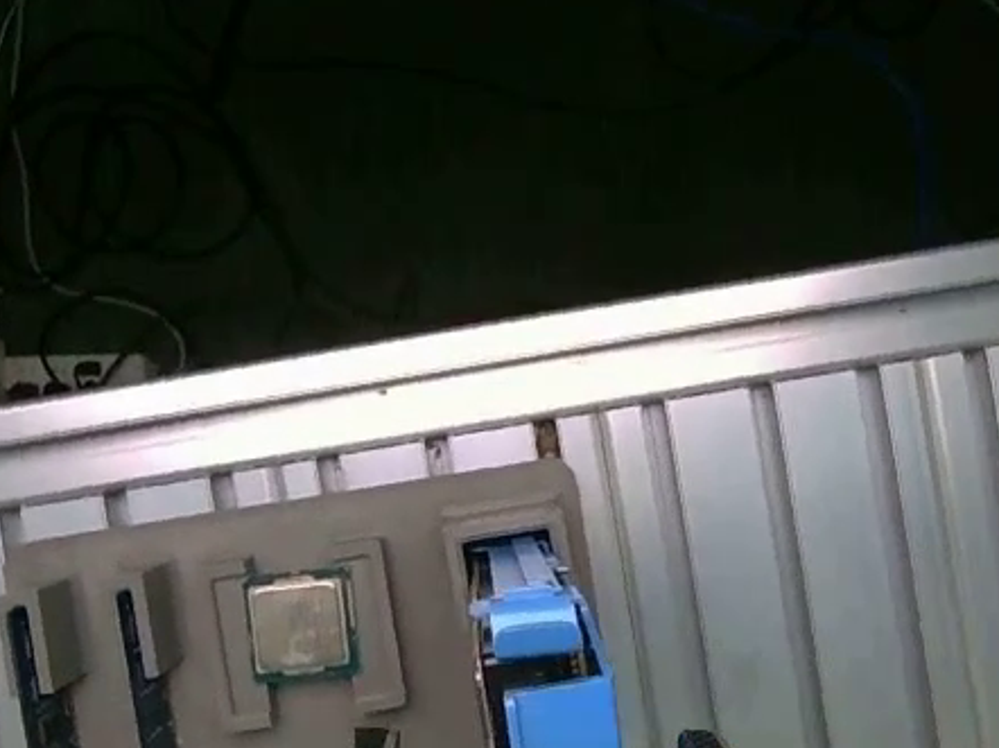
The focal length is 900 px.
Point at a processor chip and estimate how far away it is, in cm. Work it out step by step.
Pixel: (301, 620)
Endpoints: (295, 577), (306, 676)
Apparent size = sqrt((306 - 295)^2 + (676 - 577)^2) = 100 px
True size: about 3.4 cm
Depth = focal length * true size / apparent size = 900 * 3.4 / 100 = 30.6 cm
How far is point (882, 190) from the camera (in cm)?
114.7
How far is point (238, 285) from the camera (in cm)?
114.7
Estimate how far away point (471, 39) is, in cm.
114.1
